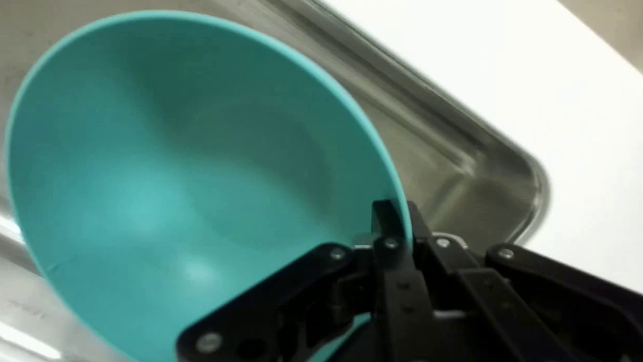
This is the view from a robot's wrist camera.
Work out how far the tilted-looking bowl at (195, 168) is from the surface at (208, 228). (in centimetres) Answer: My estimate is 4.2 cm.
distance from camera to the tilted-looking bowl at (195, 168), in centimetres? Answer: About 22.1 cm.
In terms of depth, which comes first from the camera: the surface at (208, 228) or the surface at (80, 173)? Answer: It's the surface at (80, 173).
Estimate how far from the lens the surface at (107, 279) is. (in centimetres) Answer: About 21.6 cm from the camera.
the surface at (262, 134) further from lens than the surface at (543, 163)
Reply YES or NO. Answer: NO
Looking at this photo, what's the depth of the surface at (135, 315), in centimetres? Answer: Maybe 22.1 cm.
